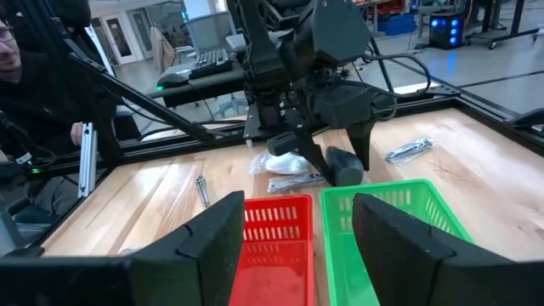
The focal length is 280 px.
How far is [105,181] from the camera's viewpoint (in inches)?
21.84

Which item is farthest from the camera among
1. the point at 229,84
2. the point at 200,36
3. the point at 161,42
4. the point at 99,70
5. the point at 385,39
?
the point at 385,39

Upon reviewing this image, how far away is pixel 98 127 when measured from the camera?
56.7 cm

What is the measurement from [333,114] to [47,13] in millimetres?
520

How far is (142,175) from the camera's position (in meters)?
0.55

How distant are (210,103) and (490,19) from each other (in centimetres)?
460.4

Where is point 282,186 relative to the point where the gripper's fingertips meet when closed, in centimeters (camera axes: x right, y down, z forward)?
(0.5, 3.1, 30.6)

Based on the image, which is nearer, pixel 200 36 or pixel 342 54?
pixel 342 54

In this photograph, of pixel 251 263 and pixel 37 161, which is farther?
pixel 37 161

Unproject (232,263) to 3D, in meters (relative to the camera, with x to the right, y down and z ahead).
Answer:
(-0.013, 0.035, 0.088)

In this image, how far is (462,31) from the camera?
379.4 cm

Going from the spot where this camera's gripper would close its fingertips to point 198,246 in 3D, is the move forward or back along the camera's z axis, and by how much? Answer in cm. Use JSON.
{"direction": "back", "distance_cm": 4.6}

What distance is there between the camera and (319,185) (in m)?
0.41

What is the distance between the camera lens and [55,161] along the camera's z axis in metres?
0.65

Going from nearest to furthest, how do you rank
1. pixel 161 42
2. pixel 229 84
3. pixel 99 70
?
pixel 99 70, pixel 229 84, pixel 161 42

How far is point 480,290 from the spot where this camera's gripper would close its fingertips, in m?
0.07

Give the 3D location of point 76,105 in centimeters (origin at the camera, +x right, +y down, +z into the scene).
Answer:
(-38.8, -9.5, 54.1)

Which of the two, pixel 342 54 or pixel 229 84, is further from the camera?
pixel 229 84

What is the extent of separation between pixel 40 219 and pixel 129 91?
1005mm

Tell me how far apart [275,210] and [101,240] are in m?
0.27

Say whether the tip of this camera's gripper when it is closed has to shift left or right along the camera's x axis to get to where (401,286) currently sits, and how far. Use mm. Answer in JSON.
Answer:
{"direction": "right", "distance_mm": 24}

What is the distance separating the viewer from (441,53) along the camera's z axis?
12.876 ft

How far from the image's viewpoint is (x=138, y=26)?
4.07 m

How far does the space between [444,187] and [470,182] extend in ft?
0.11

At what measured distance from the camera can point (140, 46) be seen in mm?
4176

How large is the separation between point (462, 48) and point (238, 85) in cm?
432.3

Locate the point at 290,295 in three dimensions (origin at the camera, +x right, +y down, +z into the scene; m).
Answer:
(0.018, 0.137, 0.265)
